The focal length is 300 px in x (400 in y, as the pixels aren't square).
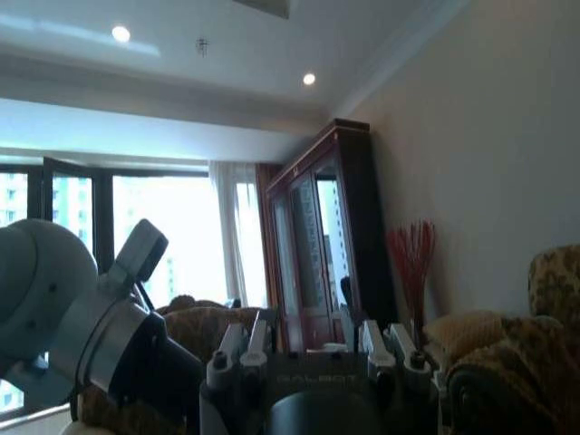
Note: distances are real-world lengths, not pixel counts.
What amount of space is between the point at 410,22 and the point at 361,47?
427mm

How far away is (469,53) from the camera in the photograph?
6.638 ft

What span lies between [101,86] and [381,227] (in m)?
2.583

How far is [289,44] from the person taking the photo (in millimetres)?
2459

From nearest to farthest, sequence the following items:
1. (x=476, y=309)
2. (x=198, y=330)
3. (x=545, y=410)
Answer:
(x=545, y=410)
(x=198, y=330)
(x=476, y=309)

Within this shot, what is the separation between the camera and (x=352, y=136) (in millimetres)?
2727

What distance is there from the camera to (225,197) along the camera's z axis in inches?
154.80

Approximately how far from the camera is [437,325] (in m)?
1.840

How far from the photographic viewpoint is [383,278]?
103.11 inches

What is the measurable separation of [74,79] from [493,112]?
3.104 meters

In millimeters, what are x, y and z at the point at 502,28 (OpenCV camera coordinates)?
(1320, -925, 1849)

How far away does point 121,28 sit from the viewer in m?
2.075

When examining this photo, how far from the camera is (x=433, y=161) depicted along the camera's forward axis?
7.510ft

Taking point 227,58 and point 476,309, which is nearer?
point 476,309

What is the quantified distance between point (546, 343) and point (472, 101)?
136.4 cm

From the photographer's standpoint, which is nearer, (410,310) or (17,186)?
(410,310)

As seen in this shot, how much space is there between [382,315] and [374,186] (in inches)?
35.07

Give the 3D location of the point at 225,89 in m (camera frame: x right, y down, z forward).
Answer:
(-0.667, -0.977, 2.851)

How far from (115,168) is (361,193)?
292.0 cm

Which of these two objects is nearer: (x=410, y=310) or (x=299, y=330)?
(x=410, y=310)

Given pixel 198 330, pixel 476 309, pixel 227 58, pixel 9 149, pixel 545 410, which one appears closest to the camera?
pixel 545 410

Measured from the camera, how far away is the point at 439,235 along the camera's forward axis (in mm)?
2254

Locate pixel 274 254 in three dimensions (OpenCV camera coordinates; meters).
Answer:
(-0.261, 0.307, 3.921)
